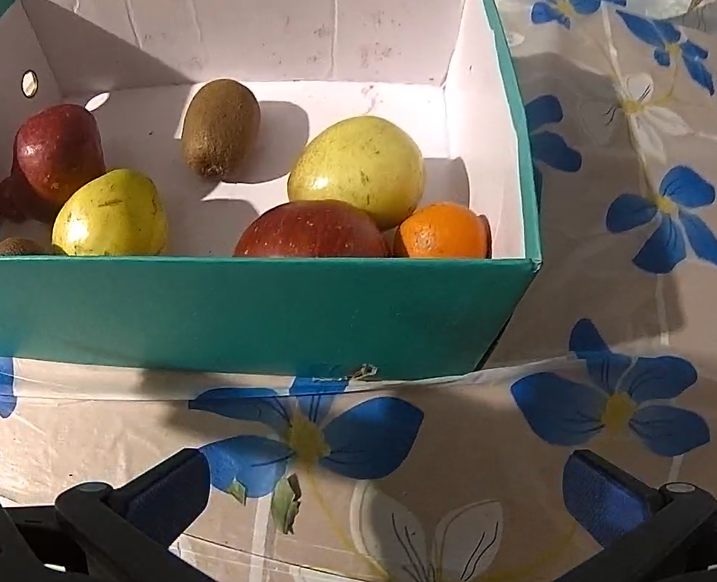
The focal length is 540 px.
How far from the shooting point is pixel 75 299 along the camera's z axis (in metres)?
0.178

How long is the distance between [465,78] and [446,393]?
0.176m

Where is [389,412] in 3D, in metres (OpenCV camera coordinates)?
(0.014, 0.055, 0.243)

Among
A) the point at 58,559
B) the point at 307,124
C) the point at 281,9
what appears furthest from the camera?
the point at 307,124

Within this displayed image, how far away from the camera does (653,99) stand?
357 millimetres

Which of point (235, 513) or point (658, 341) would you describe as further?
point (658, 341)

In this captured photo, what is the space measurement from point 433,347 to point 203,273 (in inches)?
3.79

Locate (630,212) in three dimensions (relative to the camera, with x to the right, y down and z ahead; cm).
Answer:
(16.5, -5.0, 30.1)

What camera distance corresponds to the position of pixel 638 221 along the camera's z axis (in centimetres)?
29.7

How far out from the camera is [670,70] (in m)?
0.380

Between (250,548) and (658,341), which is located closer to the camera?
(250,548)

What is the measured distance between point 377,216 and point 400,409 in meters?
0.089

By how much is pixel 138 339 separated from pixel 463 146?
0.659ft

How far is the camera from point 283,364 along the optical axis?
0.761ft

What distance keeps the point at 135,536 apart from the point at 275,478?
0.543 ft

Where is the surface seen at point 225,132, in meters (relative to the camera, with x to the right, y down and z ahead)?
(-0.071, -0.085, 0.277)

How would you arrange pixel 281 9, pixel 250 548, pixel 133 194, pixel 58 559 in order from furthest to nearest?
pixel 281 9 > pixel 133 194 > pixel 250 548 > pixel 58 559

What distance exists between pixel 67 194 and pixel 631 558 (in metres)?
0.275

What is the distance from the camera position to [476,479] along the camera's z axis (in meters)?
0.229

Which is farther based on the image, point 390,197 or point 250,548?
point 390,197

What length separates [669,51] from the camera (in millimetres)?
394

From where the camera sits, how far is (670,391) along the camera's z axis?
0.244 m

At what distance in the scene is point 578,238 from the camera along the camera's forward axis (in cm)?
28.9
